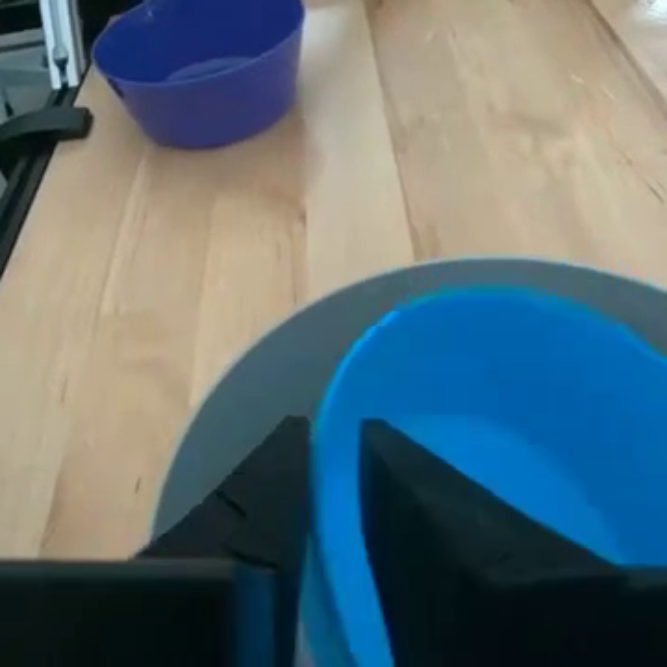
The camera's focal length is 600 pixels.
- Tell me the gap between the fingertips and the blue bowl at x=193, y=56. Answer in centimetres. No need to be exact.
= 34
